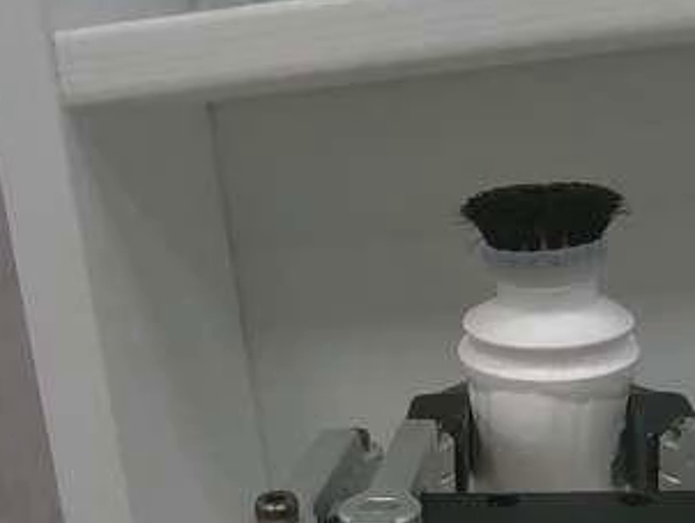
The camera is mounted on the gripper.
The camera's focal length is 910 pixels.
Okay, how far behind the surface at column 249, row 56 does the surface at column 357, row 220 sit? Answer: My estimate is 3.2in.
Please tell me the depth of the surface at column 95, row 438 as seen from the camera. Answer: 8.7in.
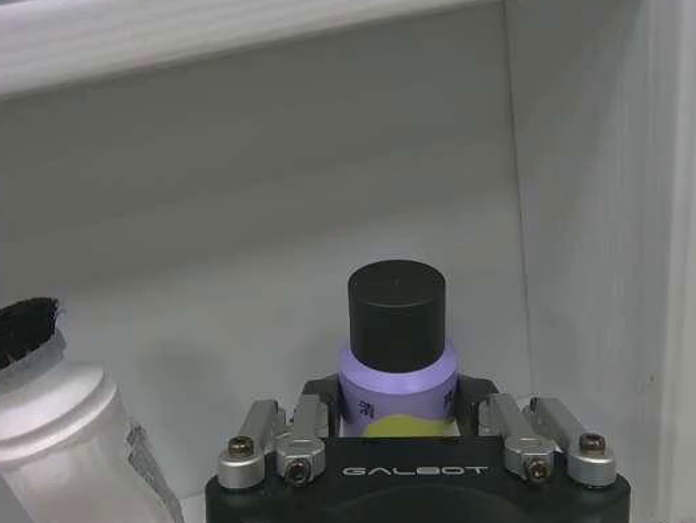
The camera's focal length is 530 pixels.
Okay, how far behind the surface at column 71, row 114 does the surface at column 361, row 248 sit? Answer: My estimate is 1.6in.
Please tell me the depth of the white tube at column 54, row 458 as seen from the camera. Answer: 5.9in.
